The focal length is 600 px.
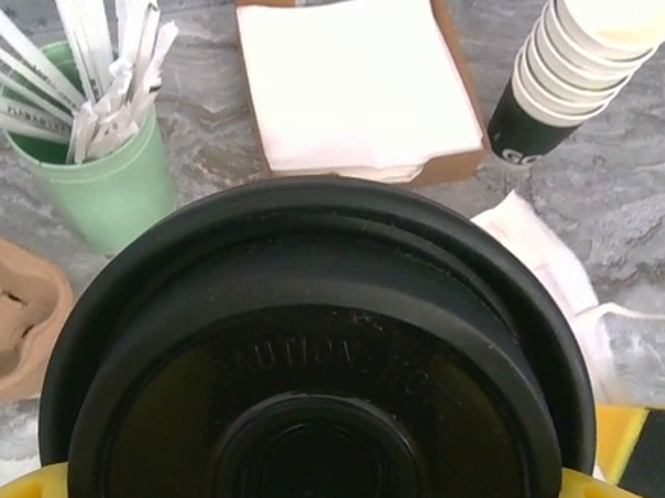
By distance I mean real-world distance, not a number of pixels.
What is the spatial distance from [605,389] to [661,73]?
1.241ft

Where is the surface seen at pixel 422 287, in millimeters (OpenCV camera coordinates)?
(12, 5, 77)

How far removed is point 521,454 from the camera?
0.259 ft

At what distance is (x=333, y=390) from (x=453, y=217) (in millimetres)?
30

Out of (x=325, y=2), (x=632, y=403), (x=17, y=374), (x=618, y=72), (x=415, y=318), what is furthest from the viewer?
(x=325, y=2)

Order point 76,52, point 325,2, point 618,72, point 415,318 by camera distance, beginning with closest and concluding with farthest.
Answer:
point 415,318 → point 76,52 → point 618,72 → point 325,2

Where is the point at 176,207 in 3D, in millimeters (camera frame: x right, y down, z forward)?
(-147, -39, 560)

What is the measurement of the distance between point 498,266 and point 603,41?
1.377 ft

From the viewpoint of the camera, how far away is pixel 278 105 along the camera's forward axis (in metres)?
0.565

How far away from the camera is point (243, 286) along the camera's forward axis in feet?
0.239

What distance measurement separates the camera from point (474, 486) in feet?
0.264

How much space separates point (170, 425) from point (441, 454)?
37 mm

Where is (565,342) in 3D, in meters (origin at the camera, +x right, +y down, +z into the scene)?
(0.035, 0.014, 0.090)

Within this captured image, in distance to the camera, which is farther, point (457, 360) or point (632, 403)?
point (632, 403)

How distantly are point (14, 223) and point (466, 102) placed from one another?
0.440 meters

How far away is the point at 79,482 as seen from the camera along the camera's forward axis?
0.078m

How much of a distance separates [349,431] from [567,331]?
0.037 m

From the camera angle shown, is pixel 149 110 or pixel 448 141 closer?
pixel 149 110

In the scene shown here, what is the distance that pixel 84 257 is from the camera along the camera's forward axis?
529 millimetres

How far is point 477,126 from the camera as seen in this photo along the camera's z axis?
57.5 centimetres

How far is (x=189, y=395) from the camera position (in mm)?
77

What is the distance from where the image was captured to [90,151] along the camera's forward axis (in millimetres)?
382

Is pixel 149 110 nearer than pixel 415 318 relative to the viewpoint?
No
